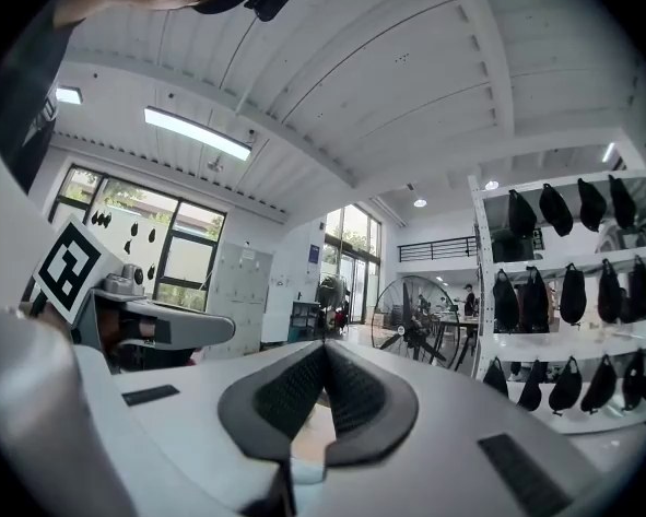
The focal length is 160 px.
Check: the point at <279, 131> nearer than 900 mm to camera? no
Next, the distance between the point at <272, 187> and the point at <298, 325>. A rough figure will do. 285 cm
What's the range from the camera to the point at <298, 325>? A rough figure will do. 348 cm
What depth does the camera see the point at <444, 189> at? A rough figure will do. 459 cm
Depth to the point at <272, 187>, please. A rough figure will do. 270 cm
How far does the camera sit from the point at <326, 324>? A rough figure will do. 370 cm
